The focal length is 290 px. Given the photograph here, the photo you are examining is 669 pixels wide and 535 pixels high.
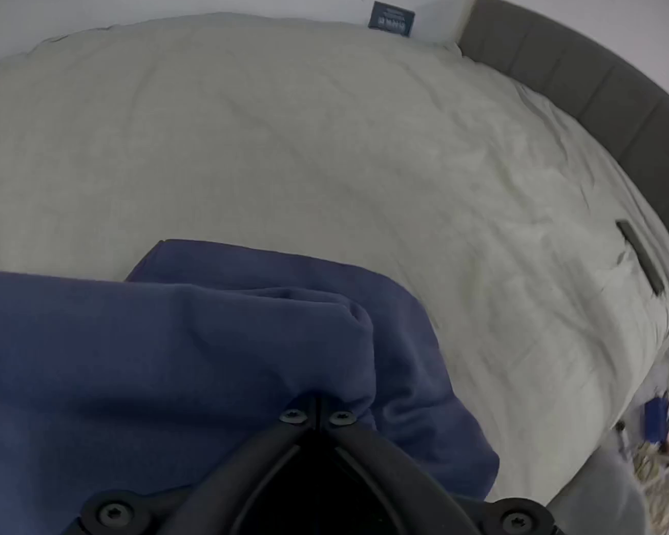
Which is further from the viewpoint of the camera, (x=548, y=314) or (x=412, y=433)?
(x=548, y=314)

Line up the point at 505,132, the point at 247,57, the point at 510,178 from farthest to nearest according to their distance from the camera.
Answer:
the point at 505,132 → the point at 247,57 → the point at 510,178

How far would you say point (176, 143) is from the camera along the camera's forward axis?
0.611 ft

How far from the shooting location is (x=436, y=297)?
16.6cm

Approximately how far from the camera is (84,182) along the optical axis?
146 mm

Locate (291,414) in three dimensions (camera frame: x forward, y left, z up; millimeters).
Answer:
(88, 14, -49)

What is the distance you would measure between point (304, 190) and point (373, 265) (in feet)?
0.23

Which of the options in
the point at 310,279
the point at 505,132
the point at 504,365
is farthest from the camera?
the point at 505,132

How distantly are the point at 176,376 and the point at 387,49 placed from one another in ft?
2.35

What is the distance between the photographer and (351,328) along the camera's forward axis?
0.347 ft

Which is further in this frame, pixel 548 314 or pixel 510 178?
pixel 510 178

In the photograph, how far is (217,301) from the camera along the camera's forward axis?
0.323 feet

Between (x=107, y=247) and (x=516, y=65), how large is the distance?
107.5 cm

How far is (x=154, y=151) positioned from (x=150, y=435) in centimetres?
18.7

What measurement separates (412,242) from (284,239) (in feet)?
0.27

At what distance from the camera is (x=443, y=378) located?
0.12m

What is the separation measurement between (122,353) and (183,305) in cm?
3.0

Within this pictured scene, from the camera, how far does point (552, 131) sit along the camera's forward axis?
477 millimetres

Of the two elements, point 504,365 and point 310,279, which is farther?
point 504,365

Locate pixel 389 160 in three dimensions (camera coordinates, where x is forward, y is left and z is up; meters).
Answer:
(0.235, -0.047, 0.091)

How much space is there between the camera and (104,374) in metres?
0.08

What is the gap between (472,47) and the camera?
2.615 ft

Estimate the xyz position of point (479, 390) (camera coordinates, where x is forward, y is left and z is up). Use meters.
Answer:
(0.138, -0.080, -0.067)
